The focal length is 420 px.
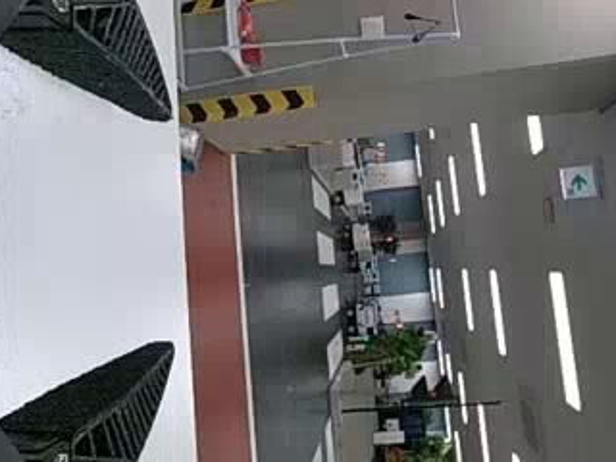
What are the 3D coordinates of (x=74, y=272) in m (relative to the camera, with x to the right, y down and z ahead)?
(-0.243, 0.043, 0.455)

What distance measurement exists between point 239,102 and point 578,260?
302.8 cm

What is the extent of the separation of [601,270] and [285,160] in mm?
3716

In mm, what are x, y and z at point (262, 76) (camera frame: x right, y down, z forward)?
(-246, -862, 2341)

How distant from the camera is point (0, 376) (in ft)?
1.183

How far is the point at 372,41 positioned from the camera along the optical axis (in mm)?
2278

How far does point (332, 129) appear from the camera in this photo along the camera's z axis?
9.296 feet

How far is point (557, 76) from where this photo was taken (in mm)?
2216

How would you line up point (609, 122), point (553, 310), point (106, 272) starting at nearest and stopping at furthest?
point (106, 272) < point (609, 122) < point (553, 310)

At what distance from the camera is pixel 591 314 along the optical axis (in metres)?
3.217

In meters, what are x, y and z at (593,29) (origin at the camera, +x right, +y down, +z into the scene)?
(1.485, -1.047, 2.035)

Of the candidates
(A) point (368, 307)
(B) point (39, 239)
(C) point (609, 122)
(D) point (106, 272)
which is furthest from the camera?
(A) point (368, 307)

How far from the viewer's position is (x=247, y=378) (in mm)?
3375

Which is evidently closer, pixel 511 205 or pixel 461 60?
pixel 461 60

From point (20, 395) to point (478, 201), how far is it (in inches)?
287.35

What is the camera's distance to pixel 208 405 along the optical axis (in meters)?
2.724

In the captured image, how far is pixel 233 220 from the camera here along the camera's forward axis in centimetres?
345.3

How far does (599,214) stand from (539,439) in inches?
133.26

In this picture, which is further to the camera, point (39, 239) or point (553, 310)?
point (553, 310)

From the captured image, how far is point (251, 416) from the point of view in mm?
3385

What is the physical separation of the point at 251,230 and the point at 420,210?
8827mm

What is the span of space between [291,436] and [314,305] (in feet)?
7.322

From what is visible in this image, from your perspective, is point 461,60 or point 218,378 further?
point 218,378
